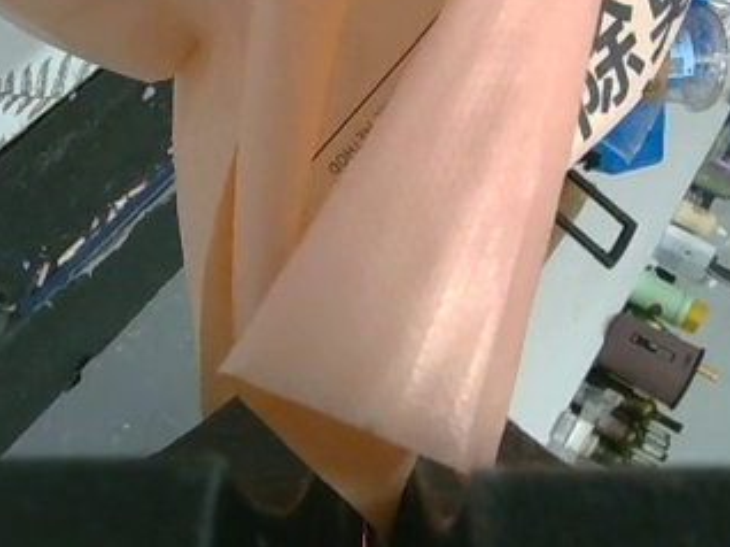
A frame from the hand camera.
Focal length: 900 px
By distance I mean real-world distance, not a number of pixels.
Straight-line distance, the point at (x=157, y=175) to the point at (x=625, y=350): 2.373 metres.
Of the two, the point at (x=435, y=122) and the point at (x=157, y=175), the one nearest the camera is the point at (x=435, y=122).
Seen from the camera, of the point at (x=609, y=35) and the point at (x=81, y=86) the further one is the point at (x=81, y=86).
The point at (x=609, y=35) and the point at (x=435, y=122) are 0.101 metres apart.
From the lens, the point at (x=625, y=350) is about 2.536 metres away.
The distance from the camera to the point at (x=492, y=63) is 0.081 metres.
